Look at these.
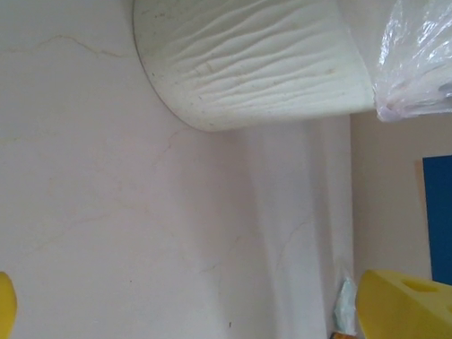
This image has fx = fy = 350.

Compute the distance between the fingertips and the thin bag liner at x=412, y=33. 7.4 in
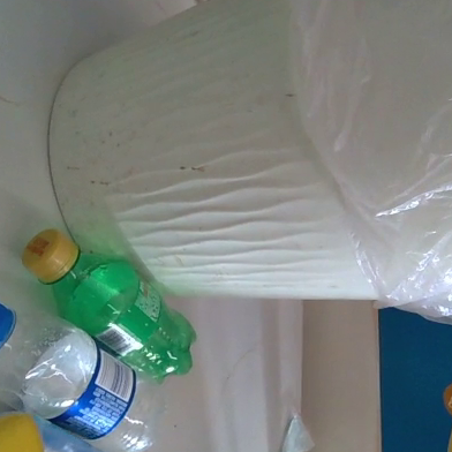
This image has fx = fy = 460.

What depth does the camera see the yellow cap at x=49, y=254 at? 10.6 in
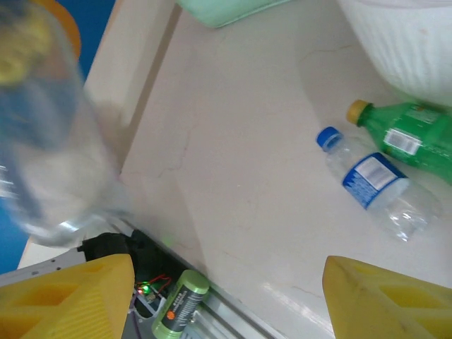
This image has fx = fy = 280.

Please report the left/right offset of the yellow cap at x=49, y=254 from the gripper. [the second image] Left by 4.5 in
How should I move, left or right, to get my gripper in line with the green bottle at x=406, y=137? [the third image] Right
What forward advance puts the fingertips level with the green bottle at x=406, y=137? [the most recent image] 7.9 in
